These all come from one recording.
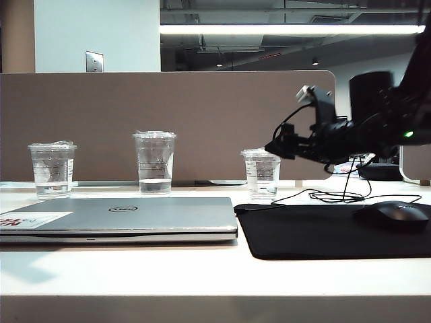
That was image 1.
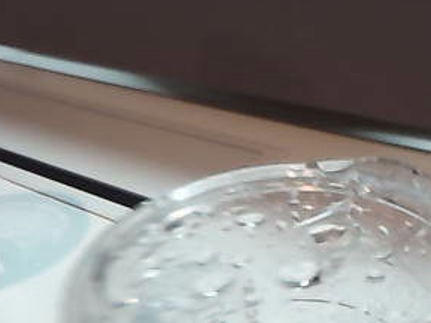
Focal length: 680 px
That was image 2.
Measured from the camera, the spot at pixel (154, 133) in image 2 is 20 inches away.
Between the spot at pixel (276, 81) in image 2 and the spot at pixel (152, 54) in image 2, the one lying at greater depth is the spot at pixel (152, 54) in image 2.
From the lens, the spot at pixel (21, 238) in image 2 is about 15 inches away.
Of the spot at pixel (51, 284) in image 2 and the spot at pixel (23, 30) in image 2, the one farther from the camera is the spot at pixel (23, 30) in image 2.
